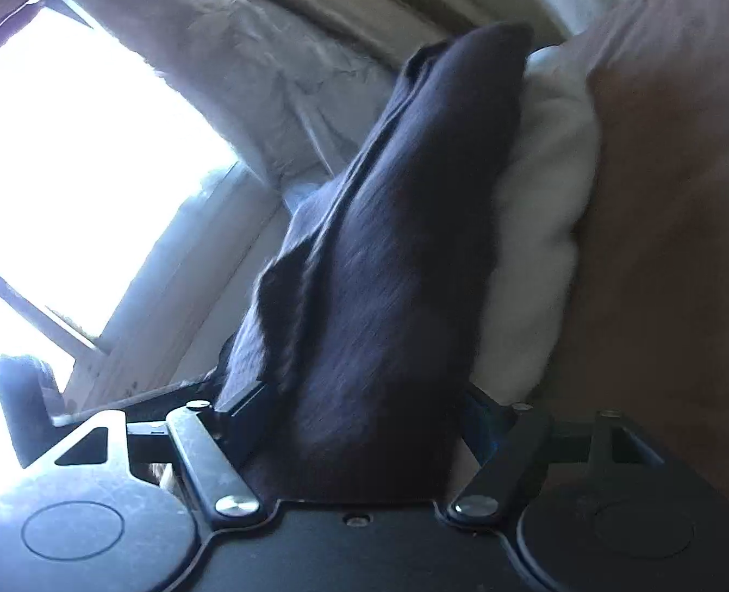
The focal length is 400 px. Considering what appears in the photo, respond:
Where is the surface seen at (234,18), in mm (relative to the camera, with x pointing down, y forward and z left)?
(-634, 724, 293)

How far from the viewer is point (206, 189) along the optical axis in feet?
2.745

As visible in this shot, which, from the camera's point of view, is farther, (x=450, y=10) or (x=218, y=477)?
(x=450, y=10)

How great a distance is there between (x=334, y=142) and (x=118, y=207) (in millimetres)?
533

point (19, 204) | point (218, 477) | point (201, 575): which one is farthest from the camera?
point (19, 204)

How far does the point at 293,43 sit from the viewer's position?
0.751 metres

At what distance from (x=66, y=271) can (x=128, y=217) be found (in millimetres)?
207

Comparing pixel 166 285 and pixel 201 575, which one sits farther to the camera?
pixel 166 285

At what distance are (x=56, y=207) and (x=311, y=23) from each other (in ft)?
2.486

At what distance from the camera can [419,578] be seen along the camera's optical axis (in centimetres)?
4.3

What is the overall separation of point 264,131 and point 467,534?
877 millimetres

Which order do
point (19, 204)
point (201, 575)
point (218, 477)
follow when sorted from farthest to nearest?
point (19, 204), point (218, 477), point (201, 575)

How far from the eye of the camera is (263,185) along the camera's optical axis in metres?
0.844

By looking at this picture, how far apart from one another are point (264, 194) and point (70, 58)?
0.777 m

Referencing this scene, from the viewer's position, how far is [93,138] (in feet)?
2.604

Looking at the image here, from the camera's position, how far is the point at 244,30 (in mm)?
734

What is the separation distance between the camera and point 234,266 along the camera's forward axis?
0.828 m

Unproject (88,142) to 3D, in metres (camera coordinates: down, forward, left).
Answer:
(-0.391, 0.790, 0.695)

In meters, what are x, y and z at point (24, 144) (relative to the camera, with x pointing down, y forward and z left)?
(-0.409, 0.731, 0.908)

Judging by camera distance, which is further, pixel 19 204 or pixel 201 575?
pixel 19 204

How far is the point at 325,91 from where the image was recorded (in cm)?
78.9

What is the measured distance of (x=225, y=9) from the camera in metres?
0.714

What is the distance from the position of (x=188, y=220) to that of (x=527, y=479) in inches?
35.03
